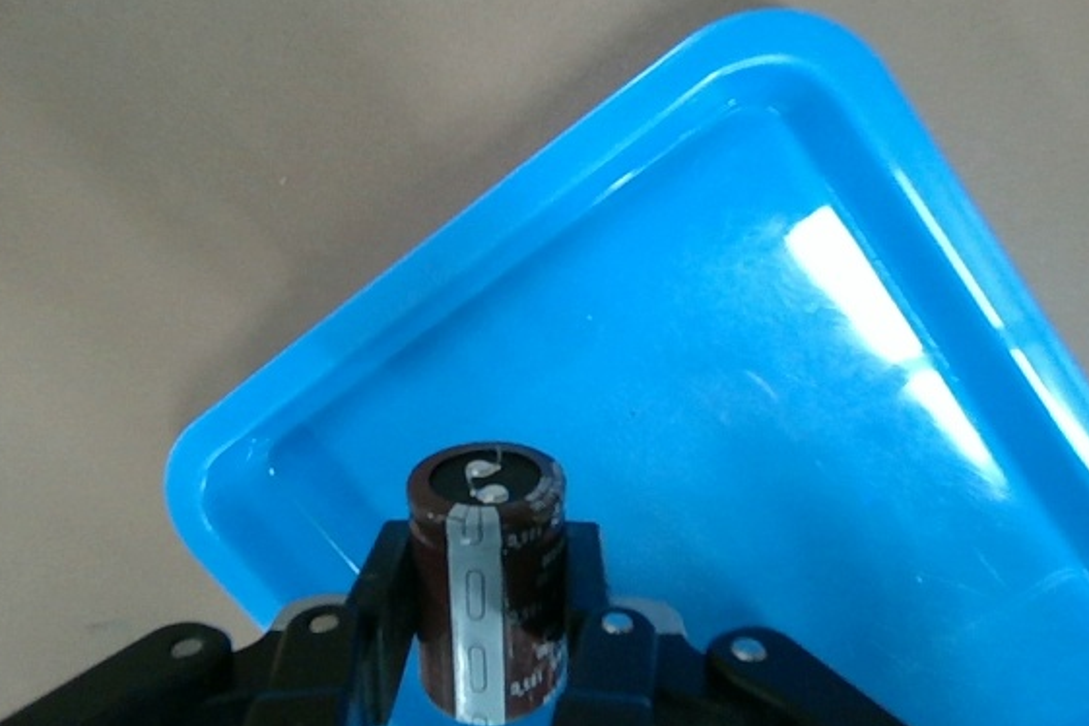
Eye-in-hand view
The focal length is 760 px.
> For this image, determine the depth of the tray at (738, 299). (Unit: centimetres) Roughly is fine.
24 cm
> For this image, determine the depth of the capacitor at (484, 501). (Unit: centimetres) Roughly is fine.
13 cm
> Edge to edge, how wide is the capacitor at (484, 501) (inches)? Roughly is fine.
1 in
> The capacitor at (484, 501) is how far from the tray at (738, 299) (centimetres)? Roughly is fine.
13 cm
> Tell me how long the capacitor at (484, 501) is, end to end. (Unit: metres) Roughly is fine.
0.05 m
